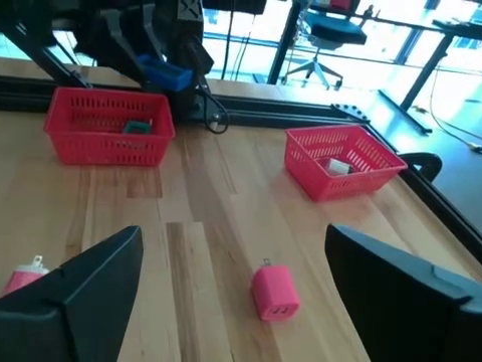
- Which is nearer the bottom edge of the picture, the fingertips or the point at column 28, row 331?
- the point at column 28, row 331
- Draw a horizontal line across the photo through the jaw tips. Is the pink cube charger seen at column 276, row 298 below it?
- yes
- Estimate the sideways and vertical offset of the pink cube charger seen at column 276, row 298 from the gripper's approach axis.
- 4.8 centimeters right / 14.6 centimeters down
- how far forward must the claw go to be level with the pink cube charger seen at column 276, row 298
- 14.1 centimeters
